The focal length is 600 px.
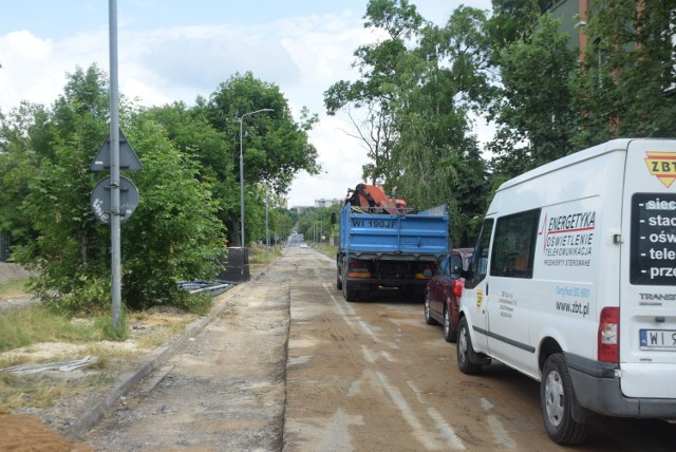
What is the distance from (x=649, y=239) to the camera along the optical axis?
14.3 ft

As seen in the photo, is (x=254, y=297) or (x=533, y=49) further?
(x=254, y=297)

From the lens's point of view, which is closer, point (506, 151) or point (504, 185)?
point (504, 185)

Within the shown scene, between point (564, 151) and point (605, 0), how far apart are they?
454 cm

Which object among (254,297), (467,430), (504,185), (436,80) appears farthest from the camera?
(436,80)

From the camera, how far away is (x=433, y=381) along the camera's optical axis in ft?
24.3

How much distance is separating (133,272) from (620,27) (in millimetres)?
9923

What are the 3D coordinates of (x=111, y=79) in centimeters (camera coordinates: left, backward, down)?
(372, -985, -240)

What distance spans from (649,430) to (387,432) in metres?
2.42

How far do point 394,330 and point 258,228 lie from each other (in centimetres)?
3982

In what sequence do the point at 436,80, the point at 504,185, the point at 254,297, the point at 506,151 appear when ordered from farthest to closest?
the point at 436,80 > the point at 254,297 > the point at 506,151 > the point at 504,185

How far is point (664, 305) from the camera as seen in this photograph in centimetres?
430

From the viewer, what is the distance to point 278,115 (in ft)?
123

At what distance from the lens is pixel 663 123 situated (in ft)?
28.7

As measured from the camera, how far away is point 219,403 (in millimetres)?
6539

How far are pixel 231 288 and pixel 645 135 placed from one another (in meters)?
15.0

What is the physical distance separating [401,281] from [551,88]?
6.32 m

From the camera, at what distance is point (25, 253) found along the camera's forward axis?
11.8m

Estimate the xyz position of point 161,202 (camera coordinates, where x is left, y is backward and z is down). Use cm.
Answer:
(346, -1173, -47)

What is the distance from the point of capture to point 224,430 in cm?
559

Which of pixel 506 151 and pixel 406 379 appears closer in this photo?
pixel 406 379

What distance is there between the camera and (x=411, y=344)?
10.1 meters

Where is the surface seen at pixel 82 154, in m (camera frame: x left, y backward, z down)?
(4.96, -11.66, -1.39)
